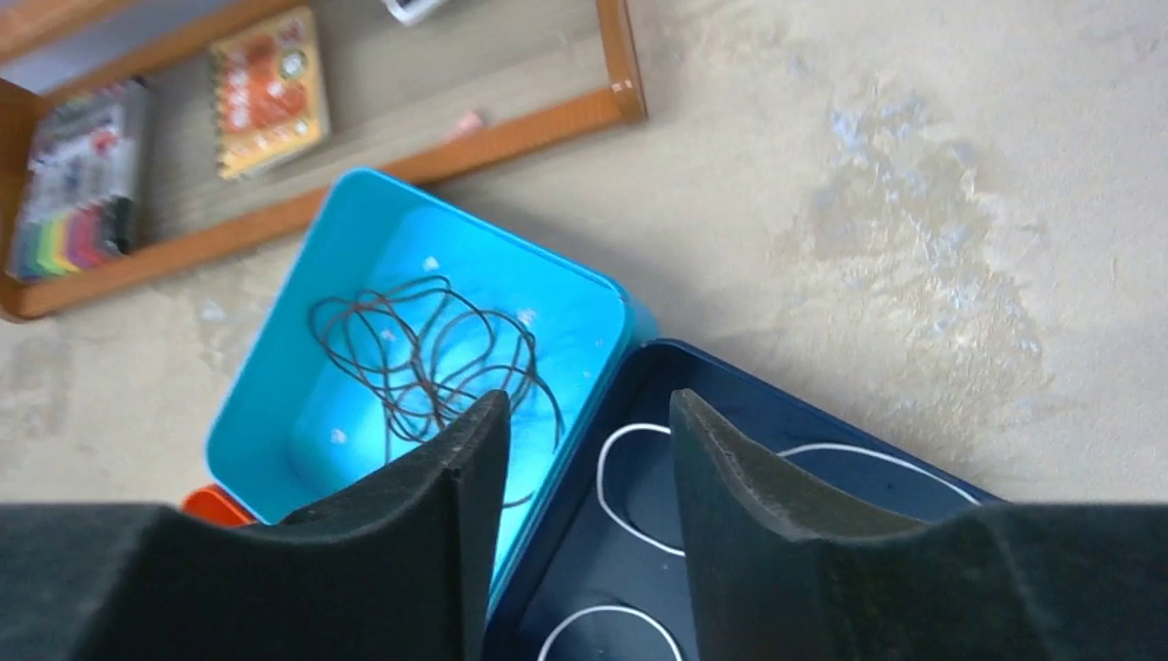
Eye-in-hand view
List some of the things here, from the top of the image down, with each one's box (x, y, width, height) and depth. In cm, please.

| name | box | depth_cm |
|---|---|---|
| wooden tray | [0, 0, 646, 321] | 42.6 |
| orange card pack | [211, 7, 118, 172] | 38.2 |
| colored marker set | [8, 80, 142, 202] | 41.6 |
| light blue plastic bin | [207, 169, 449, 436] | 36.6 |
| black cable | [309, 275, 256, 186] | 34.2 |
| dark blue plastic bin | [483, 340, 514, 321] | 29.9 |
| red plastic object | [182, 485, 74, 42] | 31.0 |

